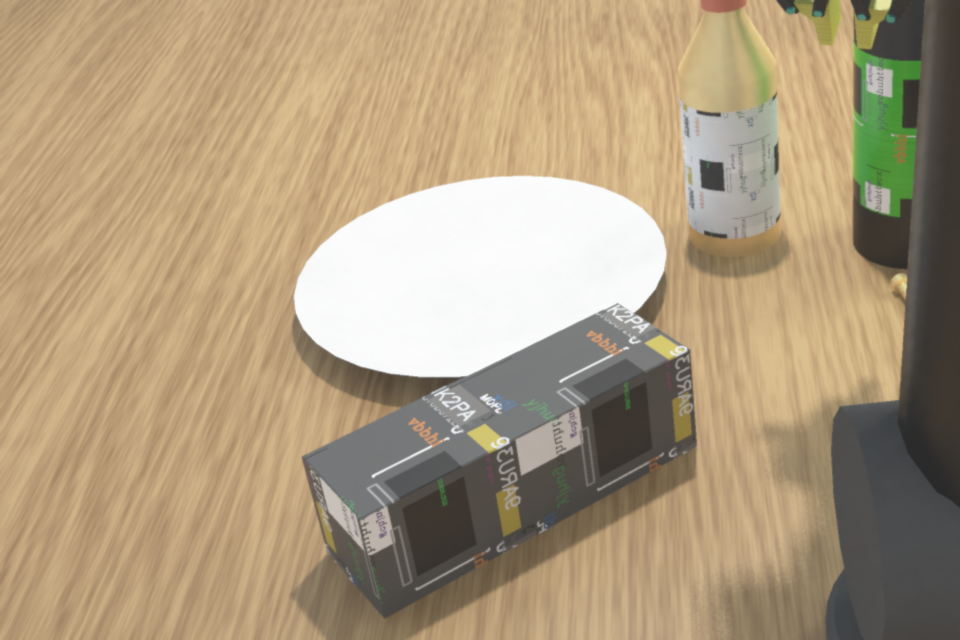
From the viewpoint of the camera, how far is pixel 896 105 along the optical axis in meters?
0.88

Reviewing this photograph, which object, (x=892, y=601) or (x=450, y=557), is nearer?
(x=892, y=601)

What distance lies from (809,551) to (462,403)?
0.653 ft

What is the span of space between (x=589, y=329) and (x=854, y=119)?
253mm

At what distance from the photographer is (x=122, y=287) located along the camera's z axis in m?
1.07

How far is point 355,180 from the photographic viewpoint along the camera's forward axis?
3.834 ft

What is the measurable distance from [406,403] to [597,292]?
158mm

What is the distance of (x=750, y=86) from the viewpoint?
0.92 metres

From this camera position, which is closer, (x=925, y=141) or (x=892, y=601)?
(x=925, y=141)

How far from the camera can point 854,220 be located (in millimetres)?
965

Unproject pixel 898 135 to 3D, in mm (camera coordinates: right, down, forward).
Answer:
(264, -116, 894)

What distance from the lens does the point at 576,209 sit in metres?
1.05

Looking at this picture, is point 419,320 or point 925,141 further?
point 419,320

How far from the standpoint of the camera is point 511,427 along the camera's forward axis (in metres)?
0.75

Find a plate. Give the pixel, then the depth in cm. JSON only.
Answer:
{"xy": [475, 273], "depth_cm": 101.1}

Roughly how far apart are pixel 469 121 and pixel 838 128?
31.4cm

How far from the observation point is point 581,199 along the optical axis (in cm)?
105.3

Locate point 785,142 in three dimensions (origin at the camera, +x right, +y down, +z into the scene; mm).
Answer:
(241, -140, 1118)
